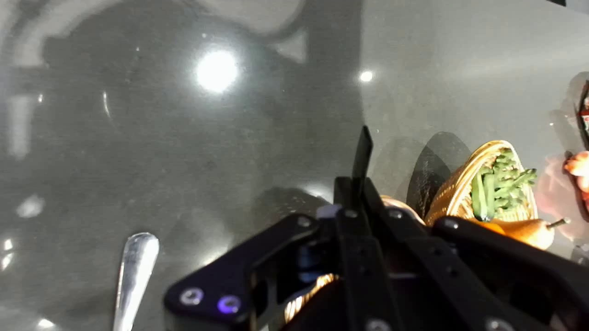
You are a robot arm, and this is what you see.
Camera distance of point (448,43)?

In this image, the depth of point (448,43) is roughly 41.4 cm.

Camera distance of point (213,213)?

In this image, the depth of point (213,213) is roughly 24.3 cm.

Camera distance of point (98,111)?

In this image, the depth of point (98,111) is roughly 20.8 cm.

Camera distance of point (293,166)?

In this image, the depth of point (293,166) is roughly 28.1 cm.

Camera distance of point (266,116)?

In this image, the depth of point (266,116) is roughly 27.0 cm.

